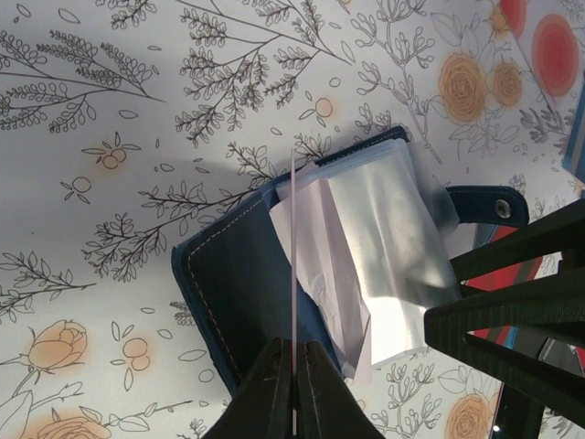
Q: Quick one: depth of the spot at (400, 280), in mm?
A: 179 millimeters
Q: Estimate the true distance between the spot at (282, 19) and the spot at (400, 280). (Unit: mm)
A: 127 millimeters
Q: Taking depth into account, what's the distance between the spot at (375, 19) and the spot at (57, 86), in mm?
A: 147 millimeters
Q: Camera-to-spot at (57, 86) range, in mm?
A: 135 millimeters
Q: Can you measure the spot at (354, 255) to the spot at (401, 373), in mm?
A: 88 millimeters
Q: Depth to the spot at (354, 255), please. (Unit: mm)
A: 172 millimeters
